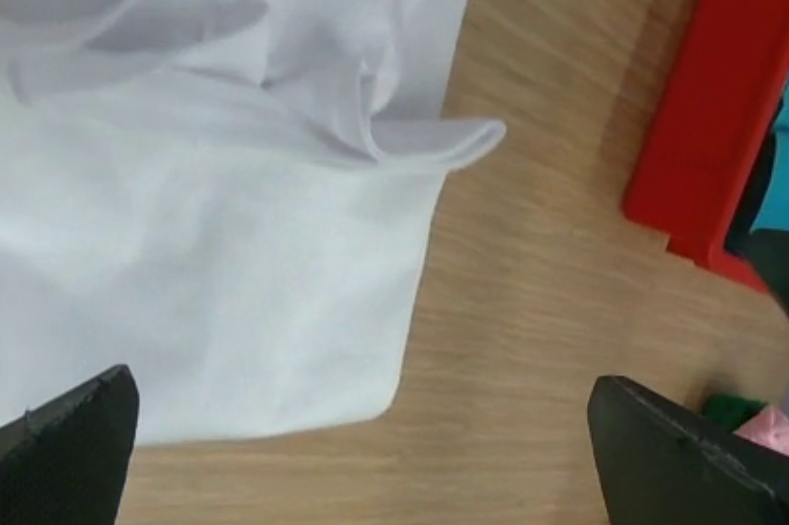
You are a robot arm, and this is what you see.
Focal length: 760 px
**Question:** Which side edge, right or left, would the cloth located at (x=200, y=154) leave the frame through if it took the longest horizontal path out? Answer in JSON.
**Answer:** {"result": "right"}

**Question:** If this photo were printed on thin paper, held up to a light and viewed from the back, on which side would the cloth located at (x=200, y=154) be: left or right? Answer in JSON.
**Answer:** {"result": "right"}

